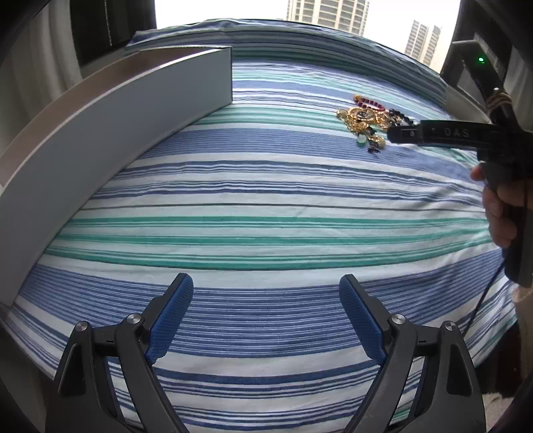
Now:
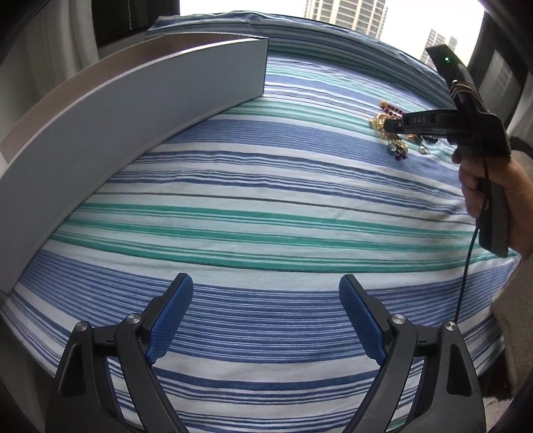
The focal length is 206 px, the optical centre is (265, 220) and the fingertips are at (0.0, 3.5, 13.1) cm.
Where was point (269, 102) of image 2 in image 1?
[237, 108]
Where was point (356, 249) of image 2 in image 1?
[317, 245]
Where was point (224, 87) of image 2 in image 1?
[194, 99]
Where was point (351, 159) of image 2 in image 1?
[317, 156]
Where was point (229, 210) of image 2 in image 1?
[194, 217]
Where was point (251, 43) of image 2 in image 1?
[214, 54]
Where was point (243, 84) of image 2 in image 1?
[211, 94]
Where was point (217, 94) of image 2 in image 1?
[188, 106]
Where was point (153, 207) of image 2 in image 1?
[129, 219]
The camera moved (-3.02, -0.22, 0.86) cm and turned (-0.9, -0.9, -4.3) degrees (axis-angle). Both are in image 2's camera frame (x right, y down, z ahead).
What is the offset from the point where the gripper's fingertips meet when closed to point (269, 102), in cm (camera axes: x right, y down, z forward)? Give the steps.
Match in image 1: (237, 108)
Lens distortion: too large to triangulate
Depth by eye ≈ 26.5 cm
Right of the camera ≈ 0.7 cm
Down from the camera ≈ -17.2 cm
From the fingertips = (right, down, depth) - fingertips = (0.7, -17.2, 26.5) - (0.0, 3.5, 13.1) = (0.7, -20.7, 13.4) cm
Would the fingertips close on that exact spot? no
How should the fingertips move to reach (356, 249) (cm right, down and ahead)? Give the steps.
Match in image 1: (317, 245)
Lens distortion: too large to triangulate
Depth by eye ≈ 15.5 cm
Right of the camera ≈ 7.4 cm
Down from the camera ≈ 2.4 cm
From the fingertips = (right, down, depth) - fingertips = (7.4, 2.4, 15.5) - (0.0, 3.5, 13.1) = (7.4, -1.1, 2.4) cm
Would the fingertips close on that exact spot? no
